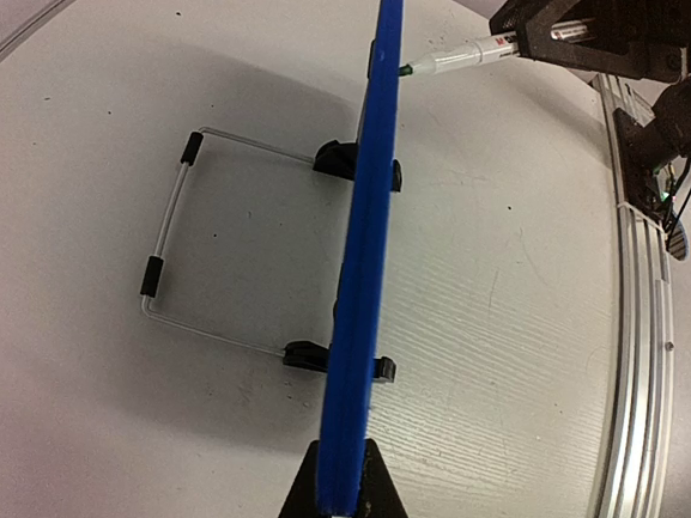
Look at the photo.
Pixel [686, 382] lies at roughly 35 cm from the camera.
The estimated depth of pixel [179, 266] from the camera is 27 cm.
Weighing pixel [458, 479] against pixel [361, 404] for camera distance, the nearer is pixel [361, 404].
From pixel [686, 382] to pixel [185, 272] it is 54 cm.
